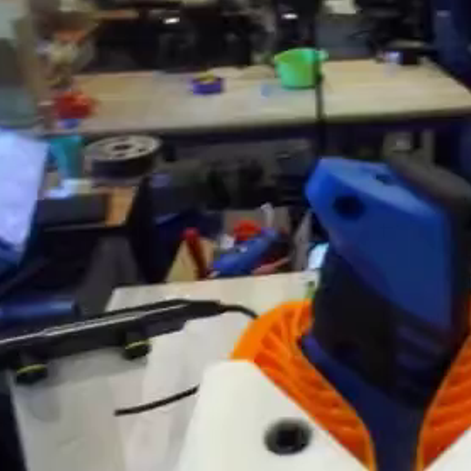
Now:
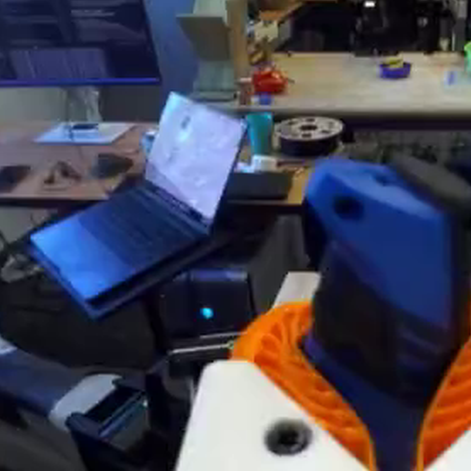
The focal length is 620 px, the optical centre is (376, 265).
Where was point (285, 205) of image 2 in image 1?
[106, 227]
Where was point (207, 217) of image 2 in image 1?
[17, 246]
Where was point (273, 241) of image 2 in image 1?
[98, 265]
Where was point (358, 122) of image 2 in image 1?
[176, 139]
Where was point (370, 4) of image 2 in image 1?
[172, 20]
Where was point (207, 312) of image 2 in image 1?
hidden
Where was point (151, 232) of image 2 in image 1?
out of view
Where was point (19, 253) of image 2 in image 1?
out of view
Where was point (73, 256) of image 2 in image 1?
out of view
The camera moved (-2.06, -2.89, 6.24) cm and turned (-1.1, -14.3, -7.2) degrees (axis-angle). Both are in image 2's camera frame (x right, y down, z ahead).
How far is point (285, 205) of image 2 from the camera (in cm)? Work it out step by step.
In image 1: (106, 227)
Lens distortion: small
Without the rotation = (106, 227) rotated by (1.1, 14.3, 7.2) degrees = (282, 196)
Disparity in y = 196 − 205 = -9 px, too small to triangulate
Depth ≈ 148.5 cm
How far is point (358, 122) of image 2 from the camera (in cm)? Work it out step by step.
In image 1: (176, 139)
Lens distortion: small
Without the rotation = (176, 139) rotated by (1.1, 14.3, 7.2) degrees = (353, 119)
Disparity in x = 353 − 358 = -5 px, too small to triangulate
Depth ≈ 226.6 cm
